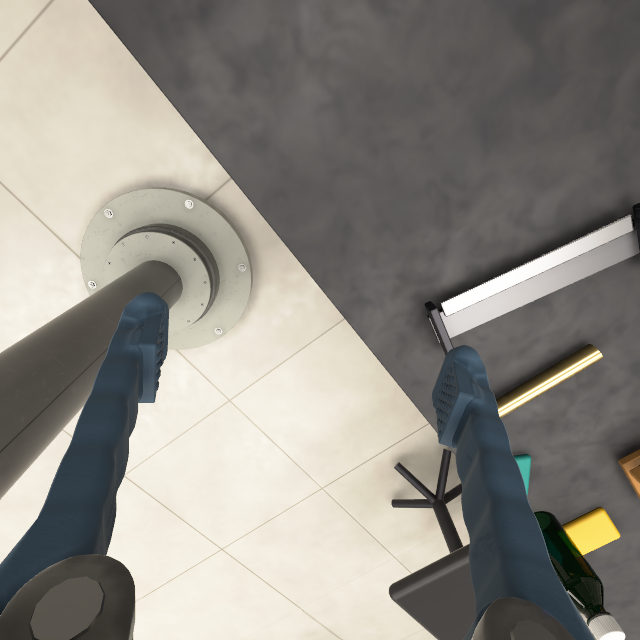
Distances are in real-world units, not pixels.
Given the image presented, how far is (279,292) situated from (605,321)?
3.327 ft

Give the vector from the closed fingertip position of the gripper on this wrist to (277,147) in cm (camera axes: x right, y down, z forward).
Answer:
(-3.2, -16.4, 15.3)

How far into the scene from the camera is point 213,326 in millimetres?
1301

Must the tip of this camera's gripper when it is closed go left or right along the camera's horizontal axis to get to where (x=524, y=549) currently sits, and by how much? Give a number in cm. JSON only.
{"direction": "right", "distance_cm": 5.2}

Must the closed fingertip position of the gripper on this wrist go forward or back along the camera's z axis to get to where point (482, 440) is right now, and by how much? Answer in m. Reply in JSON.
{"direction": "back", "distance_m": 0.055}

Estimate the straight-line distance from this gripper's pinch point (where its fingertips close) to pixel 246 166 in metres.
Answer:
0.225

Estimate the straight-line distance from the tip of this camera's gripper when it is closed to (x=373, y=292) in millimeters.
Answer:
221

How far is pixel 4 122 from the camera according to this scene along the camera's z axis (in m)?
1.079

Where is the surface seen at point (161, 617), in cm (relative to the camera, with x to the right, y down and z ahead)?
(-82.8, 155.4, 197.0)

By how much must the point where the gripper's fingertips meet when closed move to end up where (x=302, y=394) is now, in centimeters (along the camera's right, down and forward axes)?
(-6.3, 27.8, 130.3)

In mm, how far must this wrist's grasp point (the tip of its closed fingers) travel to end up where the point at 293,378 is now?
1294

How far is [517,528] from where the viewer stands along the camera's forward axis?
0.295 ft

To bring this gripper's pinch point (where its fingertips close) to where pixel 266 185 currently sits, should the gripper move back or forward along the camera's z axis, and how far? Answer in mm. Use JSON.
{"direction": "forward", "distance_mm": 164}

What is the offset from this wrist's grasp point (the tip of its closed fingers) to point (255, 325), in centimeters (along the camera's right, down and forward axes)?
(-22.7, 0.6, 118.0)

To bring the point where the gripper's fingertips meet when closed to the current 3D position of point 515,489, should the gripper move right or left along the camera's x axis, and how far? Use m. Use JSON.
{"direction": "right", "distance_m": 0.059}

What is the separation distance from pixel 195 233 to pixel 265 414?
747mm

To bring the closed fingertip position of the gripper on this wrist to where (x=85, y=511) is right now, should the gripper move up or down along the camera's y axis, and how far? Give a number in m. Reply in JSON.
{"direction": "down", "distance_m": 0.024}

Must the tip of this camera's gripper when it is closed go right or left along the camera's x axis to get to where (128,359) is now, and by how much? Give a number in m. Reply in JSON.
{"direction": "left", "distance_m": 0.057}

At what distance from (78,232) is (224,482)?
113.1cm

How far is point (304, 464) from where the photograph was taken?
1616mm
